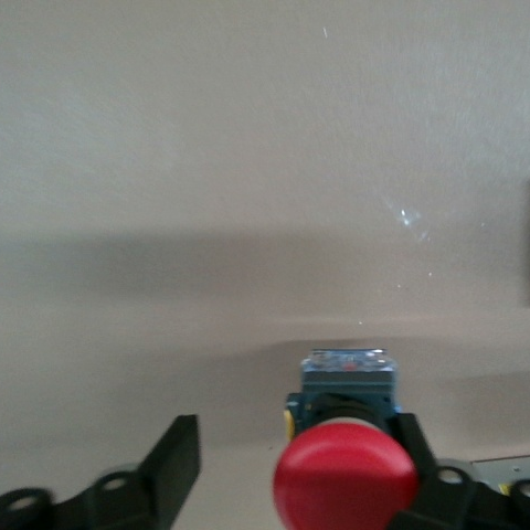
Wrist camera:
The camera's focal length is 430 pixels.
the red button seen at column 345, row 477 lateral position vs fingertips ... 0.6 in right
